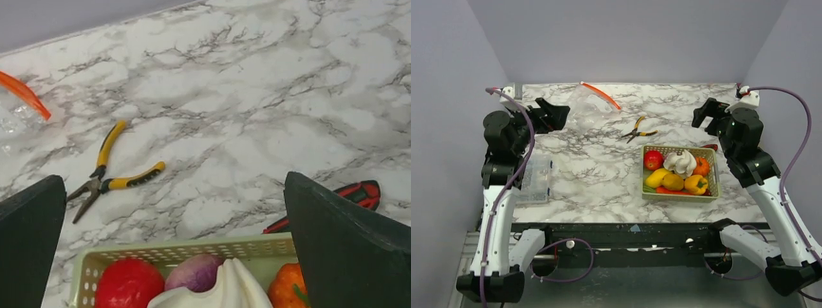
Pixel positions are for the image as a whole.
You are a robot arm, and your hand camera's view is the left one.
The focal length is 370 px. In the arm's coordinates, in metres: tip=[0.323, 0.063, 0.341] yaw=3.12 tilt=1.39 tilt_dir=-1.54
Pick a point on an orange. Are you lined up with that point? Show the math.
Orange: at (297, 304)
Going straight down, the gripper lands at: (249, 272)
Gap right in the image ≈ 0.038 m
Gap up in the image ≈ -0.025 m
Image right, in the arm's axes = (cos(yaw), sin(yaw)) = (cos(3.12), sin(3.12)) = (-1.000, 0.022)
Image up, in the arm's axes = (-sin(yaw), cos(yaw)) = (-0.022, -1.000)
Move = gap right × image right + gap up × image up = 0.038 × (-1.000, 0.022) + (-0.025) × (-0.022, -1.000) = (-0.037, 0.026) m
Goal = tip + move = (0.323, 0.063) + (-0.037, 0.026) = (0.286, 0.089) m
Length of the move = √((-0.037)² + 0.026²) = 0.045 m
Lined up (within 0.02 m)? 0.045 ≥ 0.02, so no
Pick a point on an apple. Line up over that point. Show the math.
Apple: at (123, 296)
Going straight down, the gripper lands at: (249, 272)
Gap right in the image ≈ -0.133 m
Gap up in the image ≈ -0.015 m
Image right, in the arm's axes = (cos(yaw), sin(yaw)) = (cos(3.12), sin(3.12)) = (-1.000, 0.022)
Image up, in the arm's axes = (-sin(yaw), cos(yaw)) = (-0.022, -1.000)
Move = gap right × image right + gap up × image up = -0.133 × (-1.000, 0.022) + (-0.015) × (-0.022, -1.000) = (0.133, 0.012) m
Goal = tip + move = (0.323, 0.063) + (0.133, 0.012) = (0.456, 0.075) m
Length of the move = √(0.133² + 0.012²) = 0.134 m
Lined up before the move (within 0.02 m)? 0.134 ≥ 0.02, so no
